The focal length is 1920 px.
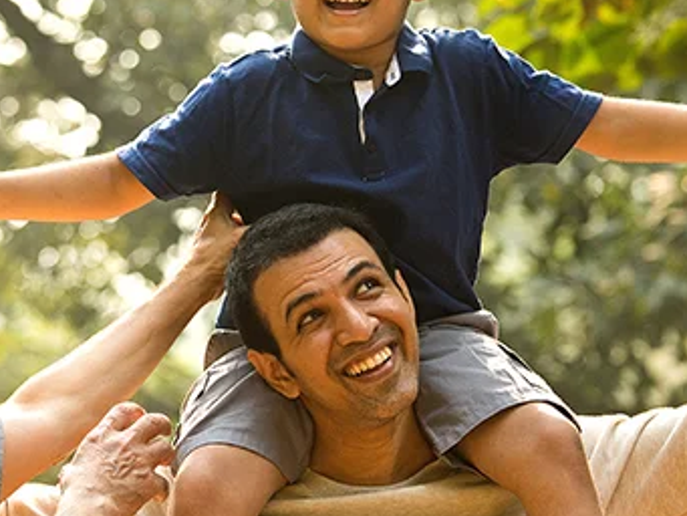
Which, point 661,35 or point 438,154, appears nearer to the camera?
point 438,154

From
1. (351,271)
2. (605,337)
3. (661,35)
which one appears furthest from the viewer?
(605,337)

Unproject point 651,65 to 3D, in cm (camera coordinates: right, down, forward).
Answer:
(88, -55, 555)

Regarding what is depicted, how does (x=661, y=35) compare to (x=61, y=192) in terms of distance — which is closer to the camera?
(x=61, y=192)

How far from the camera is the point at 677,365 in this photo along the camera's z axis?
387 inches

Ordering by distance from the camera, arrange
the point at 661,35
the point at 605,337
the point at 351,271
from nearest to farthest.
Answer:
the point at 351,271, the point at 661,35, the point at 605,337

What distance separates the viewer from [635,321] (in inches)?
354

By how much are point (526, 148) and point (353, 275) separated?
20.4 inches

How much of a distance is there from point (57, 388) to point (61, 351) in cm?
1112

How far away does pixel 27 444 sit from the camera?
3155 millimetres

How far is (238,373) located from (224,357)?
0.28 feet

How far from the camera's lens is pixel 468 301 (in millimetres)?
3240

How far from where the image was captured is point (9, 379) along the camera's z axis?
13.3 metres

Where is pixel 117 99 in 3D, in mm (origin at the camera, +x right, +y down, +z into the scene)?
(-1126, -789, 9546)

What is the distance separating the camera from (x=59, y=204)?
3218 millimetres

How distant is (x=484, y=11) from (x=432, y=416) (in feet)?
8.00

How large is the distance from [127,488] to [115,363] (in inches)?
16.7

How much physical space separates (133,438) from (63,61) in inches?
285

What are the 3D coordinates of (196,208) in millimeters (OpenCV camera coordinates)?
(-723, -242, 9426)

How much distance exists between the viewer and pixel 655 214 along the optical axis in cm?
906

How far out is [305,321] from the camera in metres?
2.97

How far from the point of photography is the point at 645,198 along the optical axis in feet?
31.5

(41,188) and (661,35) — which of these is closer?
(41,188)
